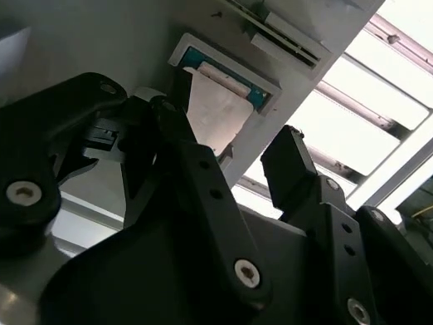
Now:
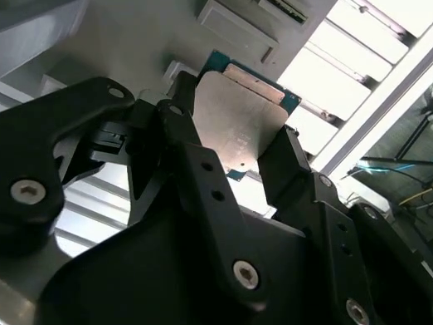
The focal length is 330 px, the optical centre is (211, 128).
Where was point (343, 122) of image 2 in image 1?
[364, 177]
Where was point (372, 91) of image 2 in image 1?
[401, 140]
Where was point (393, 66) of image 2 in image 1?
[431, 110]
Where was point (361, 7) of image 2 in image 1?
[390, 37]
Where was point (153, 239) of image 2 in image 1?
on the gripper
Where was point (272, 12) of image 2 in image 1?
[271, 52]
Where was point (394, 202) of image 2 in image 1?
[407, 214]
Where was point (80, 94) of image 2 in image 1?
on the gripper
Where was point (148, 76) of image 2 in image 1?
hidden
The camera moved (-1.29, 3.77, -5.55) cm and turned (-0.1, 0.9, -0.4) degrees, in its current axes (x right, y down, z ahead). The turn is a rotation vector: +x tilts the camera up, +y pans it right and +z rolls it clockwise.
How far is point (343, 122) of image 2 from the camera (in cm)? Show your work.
Match in image 1: (364, 177)
Lens distortion: small
Without the rotation = (364, 177) rotated by (0.1, -0.9, 0.4) degrees = (357, 177)
Disparity in y = 177 − 122 = 55 px
Pixels from centre = 177 − 128 = 49 px
Depth = (focal length × move down − pixels from centre × move ahead) / disparity = (330 × 3.77 − 49 × (-5.55)) / 55 = (1244.1 − (-271.95)) / 55 = 1516.05 / 55 = 27.6 cm
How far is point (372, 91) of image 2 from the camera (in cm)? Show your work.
Match in image 1: (401, 140)
Lens distortion: small
Without the rotation = (401, 140) rotated by (0.1, -0.9, 0.4) degrees = (394, 141)
Disparity in y = 141 − 91 = 50 px
Pixels from centre = 141 − 128 = 13 px
Depth = (focal length × move down − pixels from centre × move ahead) / disparity = (330 × 3.77 − 13 × (-5.55)) / 50 = (1244.1 − (-72.15)) / 50 = 1316.25 / 50 = 26.3 cm
